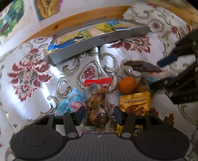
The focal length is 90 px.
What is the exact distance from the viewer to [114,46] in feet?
0.805

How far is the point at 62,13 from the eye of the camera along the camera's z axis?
0.374 meters

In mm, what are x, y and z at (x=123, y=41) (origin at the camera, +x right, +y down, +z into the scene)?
(73, -139, 255)

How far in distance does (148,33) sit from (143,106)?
0.933 feet

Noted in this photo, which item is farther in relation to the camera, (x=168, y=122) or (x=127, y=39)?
(x=127, y=39)

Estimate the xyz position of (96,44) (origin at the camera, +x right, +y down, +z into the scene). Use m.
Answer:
(-0.009, -0.125, 0.253)

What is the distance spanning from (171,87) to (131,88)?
3.55 inches

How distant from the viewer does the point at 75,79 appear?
22.1cm

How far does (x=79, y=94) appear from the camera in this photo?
18.9cm

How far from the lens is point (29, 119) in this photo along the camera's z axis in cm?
14.1

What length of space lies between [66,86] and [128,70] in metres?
0.161

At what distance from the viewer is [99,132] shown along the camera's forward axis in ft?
0.432

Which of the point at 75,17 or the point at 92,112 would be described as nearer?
the point at 92,112

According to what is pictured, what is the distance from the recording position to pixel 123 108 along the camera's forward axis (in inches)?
6.42

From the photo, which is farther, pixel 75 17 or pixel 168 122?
pixel 75 17

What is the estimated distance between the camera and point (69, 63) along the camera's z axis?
0.268 m

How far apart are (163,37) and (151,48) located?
125 mm
